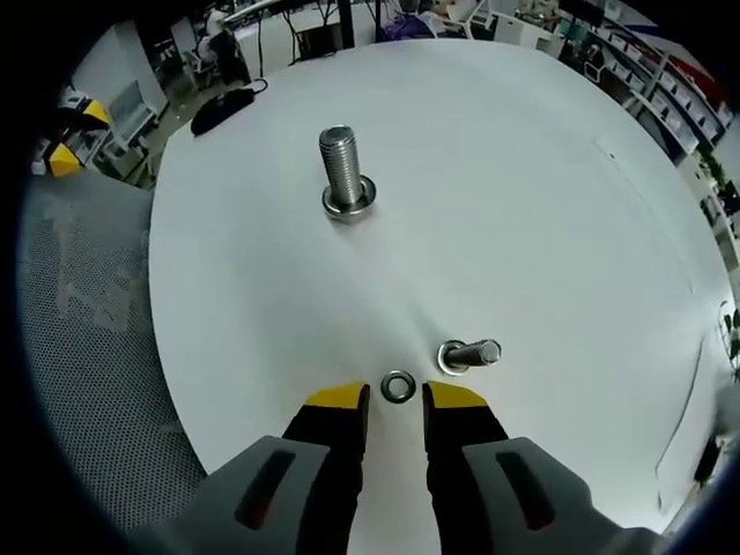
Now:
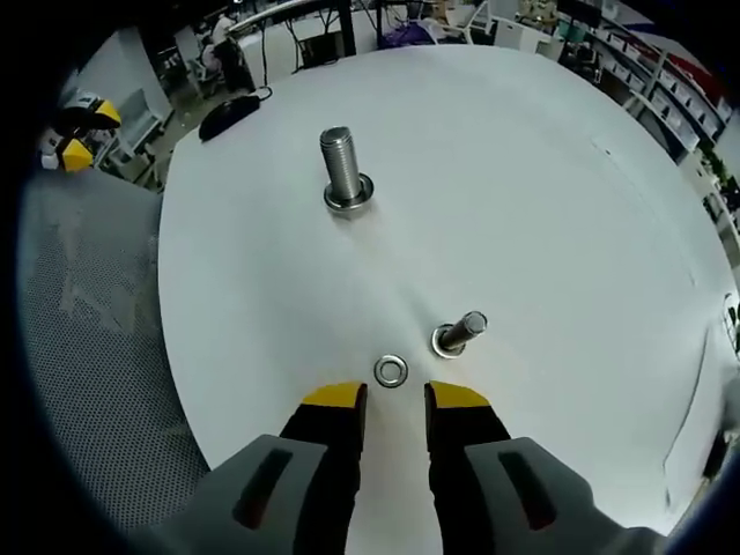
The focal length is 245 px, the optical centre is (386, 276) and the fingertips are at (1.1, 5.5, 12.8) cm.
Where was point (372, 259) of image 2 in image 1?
[373, 267]
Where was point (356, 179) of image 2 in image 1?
[357, 183]
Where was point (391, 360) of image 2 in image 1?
[398, 375]
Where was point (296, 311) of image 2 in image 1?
[294, 321]
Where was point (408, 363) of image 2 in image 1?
[415, 377]
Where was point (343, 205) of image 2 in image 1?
[343, 210]
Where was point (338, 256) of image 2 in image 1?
[337, 262]
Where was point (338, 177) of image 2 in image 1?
[338, 180]
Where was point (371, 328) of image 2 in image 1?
[375, 342]
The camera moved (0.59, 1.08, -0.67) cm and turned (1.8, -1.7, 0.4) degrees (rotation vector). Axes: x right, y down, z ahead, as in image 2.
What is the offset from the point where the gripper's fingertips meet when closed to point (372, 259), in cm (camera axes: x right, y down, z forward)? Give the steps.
Same point in image 1: (373, 267)
Lens distortion: small
Without the rotation = (373, 267) rotated by (-1.8, 1.7, -0.4) degrees = (380, 275)
Parallax in y = 275 - 259 = 16 px
Pixels from centre = 275 - 276 = -1 px
Depth = (focal length * move down - pixels from centre * move ahead) / parallax = (245 * 1.08 - (-1) * (-0.67)) / 16 = (264.6 - 0.67) / 16 = 263.93 / 16 = 16.5 cm
Right of the camera = (x - centre x) * depth / focal length = (372 - 386) * 16.5 / 245 = -0.9 cm
Down from the camera = (y - centre y) * depth / focal length = (259 - 276) * 16.5 / 245 = -1.1 cm
Offset = (right, down, depth) - fingertips = (-0.9, -1.1, 16.5) - (1.1, 5.5, 12.8) = (-2.0, -6.6, 3.7) cm
Would closing now pinch that exact spot? no
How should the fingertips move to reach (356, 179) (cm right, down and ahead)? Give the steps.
Same point in image 1: (357, 183)
Lens distortion: small
Without the rotation = (357, 183) rotated by (-1.8, 1.7, -0.4) degrees = (364, 192)
Parallax in y = 192 - 179 = 13 px
Pixels from centre = 192 - 276 = -84 px
Depth = (focal length * move down - pixels from centre * move ahead) / parallax = (245 * 1.08 - (-84) * (-0.67)) / 13 = (264.6 - 56.28) / 13 = 208.32 / 13 = 16.0 cm
Right of the camera ~ -2.1 cm
Down from the camera ~ -6.8 cm
Offset = (right, down, depth) - fingertips = (-2.1, -6.8, 16.0) - (1.1, 5.5, 12.8) = (-3.2, -12.3, 3.2) cm
Would closing now pinch that exact spot? no
